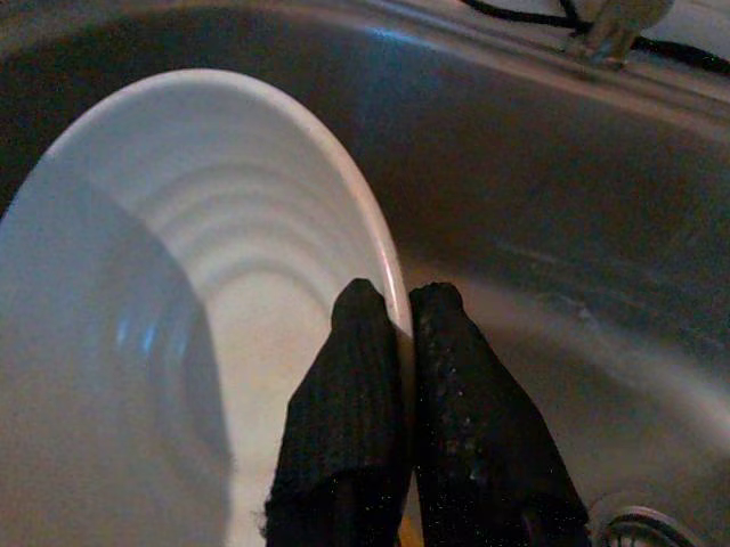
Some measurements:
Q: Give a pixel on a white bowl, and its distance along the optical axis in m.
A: (171,285), 0.159 metres
